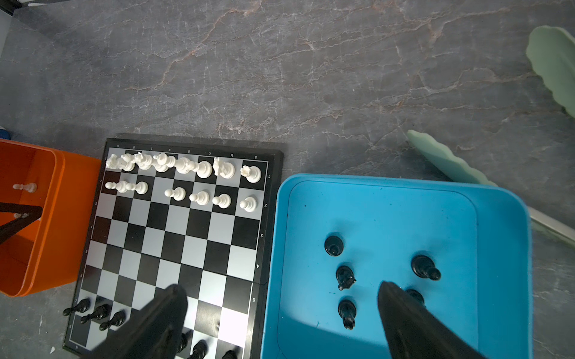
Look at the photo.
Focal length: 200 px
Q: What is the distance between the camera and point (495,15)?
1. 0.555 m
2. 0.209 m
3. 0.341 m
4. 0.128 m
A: 2
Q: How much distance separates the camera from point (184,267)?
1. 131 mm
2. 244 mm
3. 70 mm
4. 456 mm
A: 2
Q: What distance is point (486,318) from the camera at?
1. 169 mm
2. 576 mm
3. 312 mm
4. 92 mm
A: 1
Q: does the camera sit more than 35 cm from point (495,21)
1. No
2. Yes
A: 1
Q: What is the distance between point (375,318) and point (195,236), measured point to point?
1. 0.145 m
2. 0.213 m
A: 2
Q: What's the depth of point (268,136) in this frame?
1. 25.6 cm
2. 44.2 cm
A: 1
